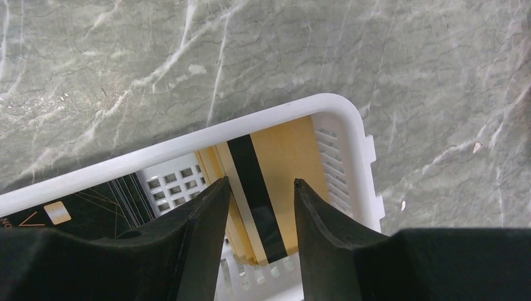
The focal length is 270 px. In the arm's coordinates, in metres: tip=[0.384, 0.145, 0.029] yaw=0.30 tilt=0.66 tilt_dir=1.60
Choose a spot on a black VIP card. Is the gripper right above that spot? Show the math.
Black VIP card: at (108, 209)
Spot straight below the gripper: (257, 179)
Gap right in the image ~ -0.079 m
Gap up in the image ~ -0.011 m
Image right, in the arm's axes = (cos(yaw), sin(yaw)) = (cos(0.30), sin(0.30)) = (0.955, 0.296)
Image up, in the arm's axes = (-sin(yaw), cos(yaw)) = (-0.296, 0.955)
Move = gap right * image right + gap up * image up = -0.079 * (0.955, 0.296) + (-0.011) * (-0.296, 0.955) = (-0.072, -0.034) m
Target = tip + move = (0.384, 0.145) + (-0.072, -0.034) = (0.312, 0.111) m
Length of the move = sqrt((-0.072)**2 + (-0.034)**2) = 0.080 m
Lined up (within 0.02 m)? 0.080 >= 0.02, so no
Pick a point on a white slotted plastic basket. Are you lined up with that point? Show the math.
White slotted plastic basket: at (272, 285)
Spot straight below the gripper: (257, 179)
Gap right in the image ~ 0.012 m
Gap up in the image ~ -0.083 m
Image right, in the arm's axes = (cos(yaw), sin(yaw)) = (cos(0.30), sin(0.30)) = (0.955, 0.296)
Image up, in the arm's axes = (-sin(yaw), cos(yaw)) = (-0.296, 0.955)
Move = gap right * image right + gap up * image up = 0.012 * (0.955, 0.296) + (-0.083) * (-0.296, 0.955) = (0.036, -0.076) m
Target = tip + move = (0.384, 0.145) + (0.036, -0.076) = (0.420, 0.069) m
Length of the move = sqrt(0.036**2 + (-0.076)**2) = 0.084 m
Lined up (within 0.02 m)? 0.084 >= 0.02, so no
